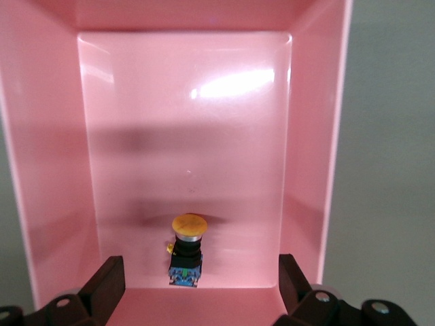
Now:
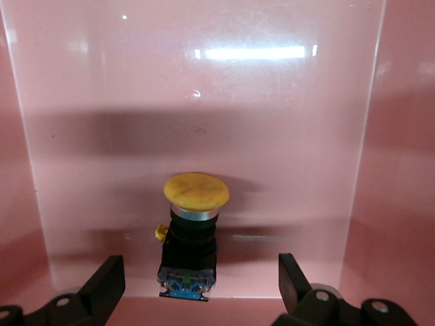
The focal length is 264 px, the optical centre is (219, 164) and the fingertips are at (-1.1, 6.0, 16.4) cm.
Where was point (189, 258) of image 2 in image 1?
[185, 261]
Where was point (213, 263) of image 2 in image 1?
[199, 265]
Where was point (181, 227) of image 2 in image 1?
[181, 245]
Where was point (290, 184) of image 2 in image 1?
[242, 219]
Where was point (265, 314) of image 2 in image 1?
[232, 296]
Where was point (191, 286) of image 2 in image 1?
[187, 278]
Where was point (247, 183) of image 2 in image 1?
[218, 219]
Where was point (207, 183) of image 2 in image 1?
[195, 221]
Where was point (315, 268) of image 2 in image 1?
[262, 269]
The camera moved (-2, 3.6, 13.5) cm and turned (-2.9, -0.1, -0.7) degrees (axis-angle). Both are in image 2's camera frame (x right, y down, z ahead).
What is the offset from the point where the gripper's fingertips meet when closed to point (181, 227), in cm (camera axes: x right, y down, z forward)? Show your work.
Match in image 1: (181, 245)
Lens distortion: small
With the camera's turn undone = (181, 245) rotated by (2.9, 0.1, 0.7) degrees = (181, 230)
Disparity in y = 230 - 227 = 3 px, too small to triangulate
Estimated depth ≈ 15.8 cm
Right of the camera = (x - centre x) × depth / focal length = (181 - 219) × 15.8 / 264 = -2.3 cm
Down from the camera = (y - centre y) × depth / focal length = (227 - 164) × 15.8 / 264 = 3.8 cm
Offset = (right, down, depth) - fingertips = (-2.3, 3.8, 15.8) - (-1.1, 6.0, 16.4) = (-1.2, -2.2, -0.6) cm
Between the fingers? no
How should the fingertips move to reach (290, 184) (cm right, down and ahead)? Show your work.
Match in image 1: (242, 219)
Lens distortion: small
With the camera's turn undone = (242, 219) rotated by (2.9, 0.1, 0.7) degrees = (242, 205)
Disparity in x = 242 - 290 = -48 px
Pixels from centre = 242 - 219 = 23 px
Depth = (focal length × move right - pixels from centre × move ahead) / disparity = (264 × (-2) - 23 × 13.5) / (-48) = (-528 - 310.5) / (-48) = -838.5 / (-48) = 17.5 cm
Right of the camera = (x - centre x) × depth / focal length = (290 - 219) × 17.5 / 264 = 4.7 cm
Down from the camera = (y - centre y) × depth / focal length = (184 - 164) × 17.5 / 264 = 1.3 cm
Offset = (right, down, depth) - fingertips = (4.7, 1.3, 17.5) - (-1.1, 6.0, 16.4) = (5.8, -4.7, 1.1) cm
Between the fingers? no
